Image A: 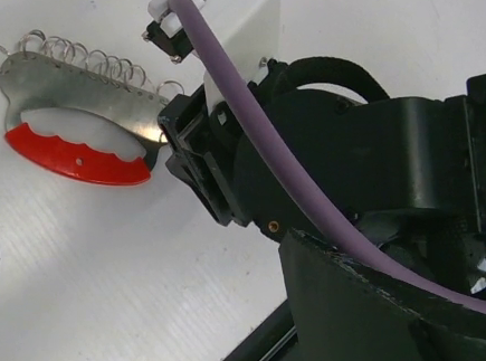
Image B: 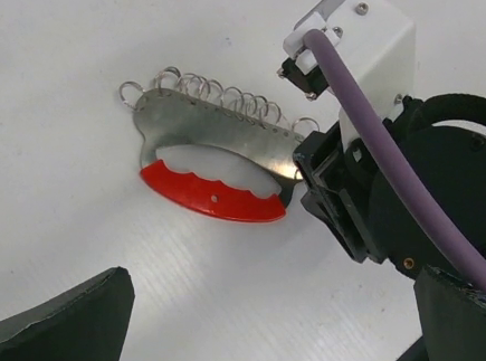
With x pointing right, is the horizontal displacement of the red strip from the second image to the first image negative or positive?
negative

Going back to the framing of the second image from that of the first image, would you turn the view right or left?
left

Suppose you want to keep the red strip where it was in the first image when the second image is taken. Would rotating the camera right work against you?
no

